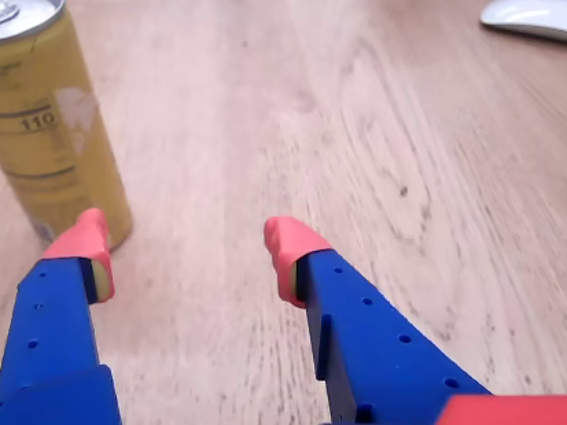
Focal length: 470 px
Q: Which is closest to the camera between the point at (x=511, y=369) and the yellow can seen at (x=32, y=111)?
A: yellow can seen at (x=32, y=111)
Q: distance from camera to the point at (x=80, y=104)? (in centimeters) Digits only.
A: 19.1
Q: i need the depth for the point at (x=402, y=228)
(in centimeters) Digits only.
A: 26.4
